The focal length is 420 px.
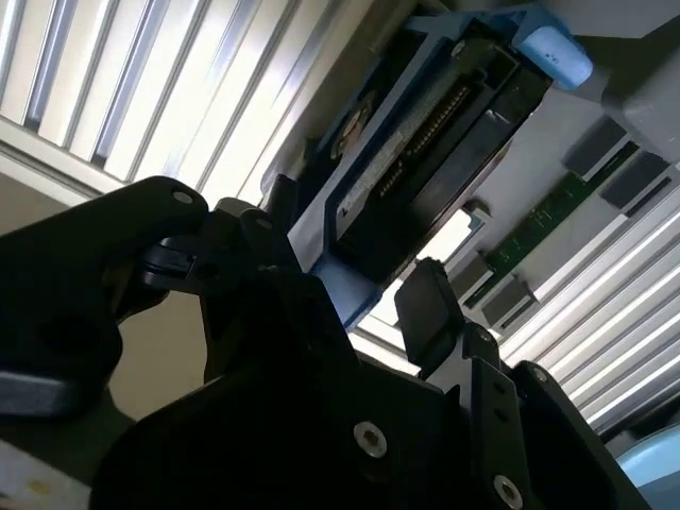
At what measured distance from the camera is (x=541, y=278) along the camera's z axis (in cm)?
30.0

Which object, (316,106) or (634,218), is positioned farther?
(634,218)

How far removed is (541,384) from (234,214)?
94mm

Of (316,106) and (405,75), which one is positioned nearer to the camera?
(405,75)

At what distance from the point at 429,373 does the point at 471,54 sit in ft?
0.283

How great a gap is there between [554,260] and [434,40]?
0.712 feet

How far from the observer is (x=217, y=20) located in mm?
228

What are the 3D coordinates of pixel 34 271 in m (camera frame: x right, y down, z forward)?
(-0.048, 0.003, 0.066)

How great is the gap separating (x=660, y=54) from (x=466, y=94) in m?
0.054

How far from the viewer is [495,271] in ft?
0.903

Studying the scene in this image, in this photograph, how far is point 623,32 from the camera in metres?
0.222

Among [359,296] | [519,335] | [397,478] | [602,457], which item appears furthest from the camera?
[519,335]

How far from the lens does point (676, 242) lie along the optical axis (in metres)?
0.290

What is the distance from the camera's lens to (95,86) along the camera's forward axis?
0.248m

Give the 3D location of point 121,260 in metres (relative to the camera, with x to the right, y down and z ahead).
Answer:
(-0.041, 0.002, 0.080)

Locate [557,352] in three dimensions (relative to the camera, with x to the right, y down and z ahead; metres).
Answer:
(0.181, 0.082, 0.346)

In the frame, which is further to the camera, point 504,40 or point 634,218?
point 634,218

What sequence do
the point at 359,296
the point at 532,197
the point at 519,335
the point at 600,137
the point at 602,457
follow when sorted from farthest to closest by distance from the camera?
the point at 519,335, the point at 532,197, the point at 600,137, the point at 359,296, the point at 602,457

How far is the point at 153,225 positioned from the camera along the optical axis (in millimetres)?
89

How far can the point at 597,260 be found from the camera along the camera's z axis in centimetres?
29.8

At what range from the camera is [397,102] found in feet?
0.429

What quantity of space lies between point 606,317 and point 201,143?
32.4 cm

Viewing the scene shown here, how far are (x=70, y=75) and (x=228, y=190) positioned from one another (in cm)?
11.1
